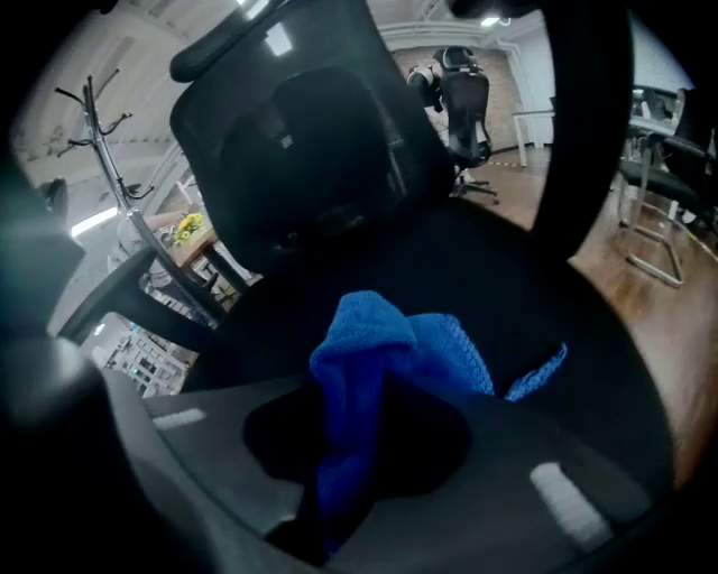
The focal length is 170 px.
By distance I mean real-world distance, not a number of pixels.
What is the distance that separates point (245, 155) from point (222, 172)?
65 mm

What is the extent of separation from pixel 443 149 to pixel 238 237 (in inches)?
16.29

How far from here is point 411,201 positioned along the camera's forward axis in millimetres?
281

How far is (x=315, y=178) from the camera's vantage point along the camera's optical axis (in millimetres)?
245

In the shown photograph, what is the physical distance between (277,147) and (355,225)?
7.53 inches

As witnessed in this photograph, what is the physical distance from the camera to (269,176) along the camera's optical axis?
0.238 metres

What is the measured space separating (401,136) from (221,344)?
1.506 ft

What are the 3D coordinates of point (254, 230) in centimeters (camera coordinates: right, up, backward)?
(-21.3, 11.0, -29.7)

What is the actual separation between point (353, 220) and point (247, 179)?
20.9 centimetres

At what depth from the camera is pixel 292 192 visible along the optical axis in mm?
257

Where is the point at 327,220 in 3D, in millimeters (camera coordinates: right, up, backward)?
(-63, 121, -301)

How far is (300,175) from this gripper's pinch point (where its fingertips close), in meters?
0.284

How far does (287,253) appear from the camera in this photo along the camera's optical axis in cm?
34.8

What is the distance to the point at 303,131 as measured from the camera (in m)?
0.200

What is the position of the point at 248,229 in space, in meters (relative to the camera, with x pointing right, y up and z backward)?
(-0.224, 0.112, -0.293)

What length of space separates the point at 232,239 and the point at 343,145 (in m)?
0.283

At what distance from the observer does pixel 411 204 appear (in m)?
0.284

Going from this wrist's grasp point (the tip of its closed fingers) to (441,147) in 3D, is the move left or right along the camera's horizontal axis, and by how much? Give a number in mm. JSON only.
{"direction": "right", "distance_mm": 136}

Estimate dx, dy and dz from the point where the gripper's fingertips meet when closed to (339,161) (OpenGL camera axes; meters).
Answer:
(-0.027, 0.246, -0.124)

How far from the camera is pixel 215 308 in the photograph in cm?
53.5

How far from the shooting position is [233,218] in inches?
10.82
